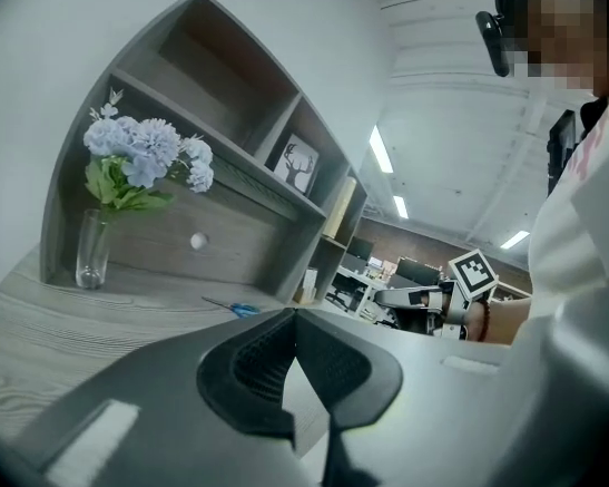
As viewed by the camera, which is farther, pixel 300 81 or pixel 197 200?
pixel 300 81

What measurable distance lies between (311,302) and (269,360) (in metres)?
0.653

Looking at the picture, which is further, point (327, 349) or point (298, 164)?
point (298, 164)

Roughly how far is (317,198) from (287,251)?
8.74 inches

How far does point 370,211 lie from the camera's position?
16.403ft

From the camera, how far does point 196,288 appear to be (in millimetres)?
387

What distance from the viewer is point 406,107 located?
4.848 feet

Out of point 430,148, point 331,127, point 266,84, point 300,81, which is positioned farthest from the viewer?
point 430,148

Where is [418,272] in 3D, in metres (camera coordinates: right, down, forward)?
(1.637, 0.440, 2.197)

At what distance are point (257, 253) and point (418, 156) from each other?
2.908 m

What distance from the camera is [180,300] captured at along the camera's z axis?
30.9cm

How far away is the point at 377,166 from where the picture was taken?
9.708 feet

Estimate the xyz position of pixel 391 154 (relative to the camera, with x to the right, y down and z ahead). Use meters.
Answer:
(1.499, -1.481, 2.465)

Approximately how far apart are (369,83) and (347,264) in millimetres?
2539

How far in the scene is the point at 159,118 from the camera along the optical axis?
0.175 metres

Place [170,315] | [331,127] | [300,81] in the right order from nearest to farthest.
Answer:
[170,315]
[300,81]
[331,127]

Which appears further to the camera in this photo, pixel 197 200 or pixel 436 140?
pixel 436 140

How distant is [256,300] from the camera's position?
50.1cm

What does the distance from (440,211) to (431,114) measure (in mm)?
2669

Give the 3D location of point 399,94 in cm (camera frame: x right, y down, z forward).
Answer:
(111.3, -165.6, 135.2)

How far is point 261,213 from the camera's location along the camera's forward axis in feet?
1.700

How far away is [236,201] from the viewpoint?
441mm

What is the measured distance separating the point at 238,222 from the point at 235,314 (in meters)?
0.259
